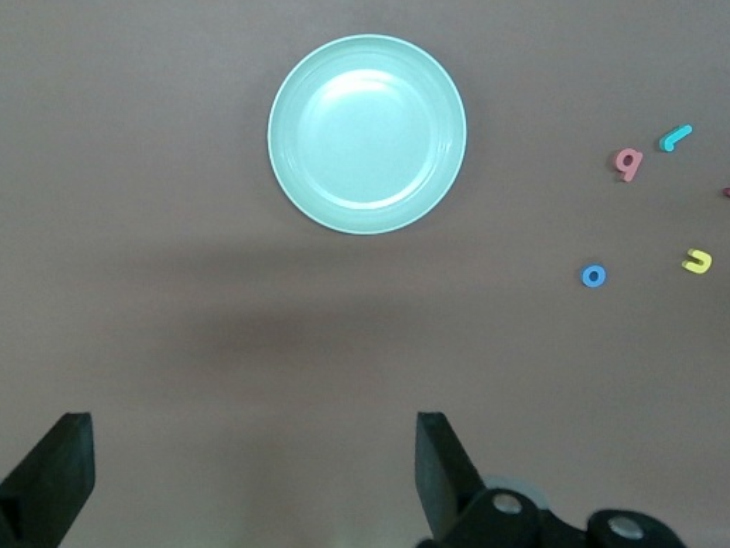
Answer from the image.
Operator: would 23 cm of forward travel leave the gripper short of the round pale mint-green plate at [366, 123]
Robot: Yes.
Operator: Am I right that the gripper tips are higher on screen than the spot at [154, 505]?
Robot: Yes.
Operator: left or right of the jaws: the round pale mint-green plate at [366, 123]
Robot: Right.
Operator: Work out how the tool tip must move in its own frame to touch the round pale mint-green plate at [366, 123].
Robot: Right by 8.7 cm; up by 12.4 cm; forward by 40.9 cm.
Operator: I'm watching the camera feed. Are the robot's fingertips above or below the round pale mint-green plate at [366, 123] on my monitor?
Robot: Below.
